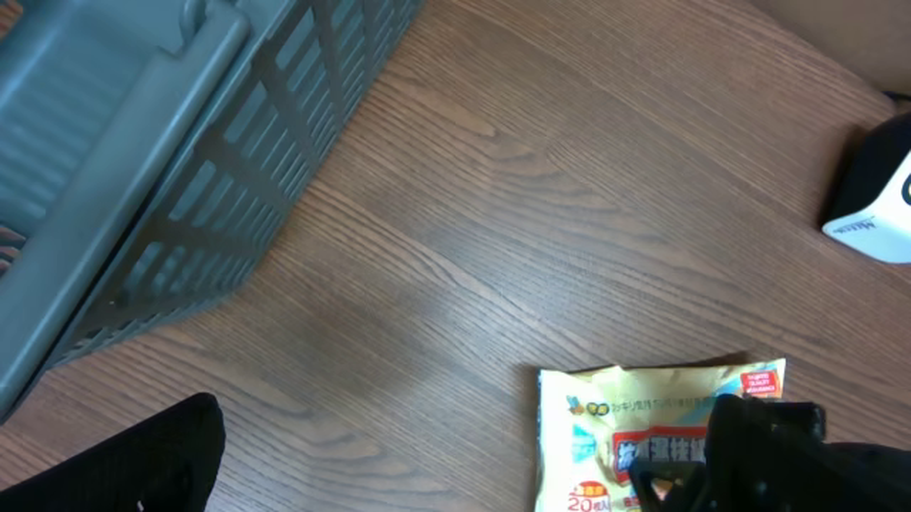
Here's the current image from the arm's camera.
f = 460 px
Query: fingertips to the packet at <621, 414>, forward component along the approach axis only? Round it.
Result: 23 cm
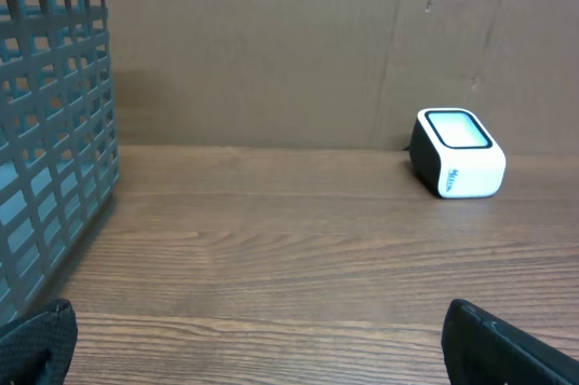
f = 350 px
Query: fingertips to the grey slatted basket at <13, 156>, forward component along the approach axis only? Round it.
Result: 14 cm
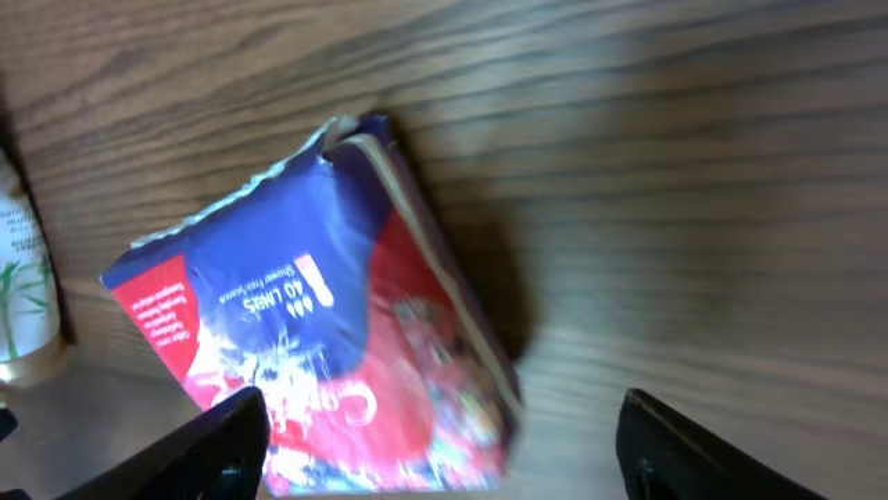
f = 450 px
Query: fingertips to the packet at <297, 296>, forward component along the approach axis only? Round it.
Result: 5 cm
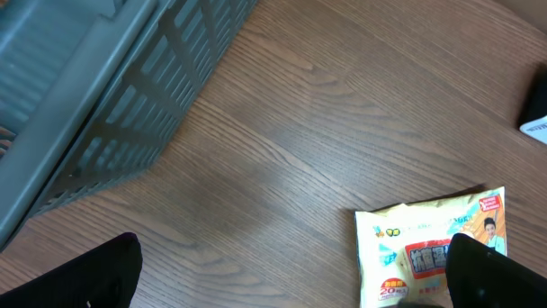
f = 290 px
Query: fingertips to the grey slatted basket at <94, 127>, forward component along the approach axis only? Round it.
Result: 7 cm
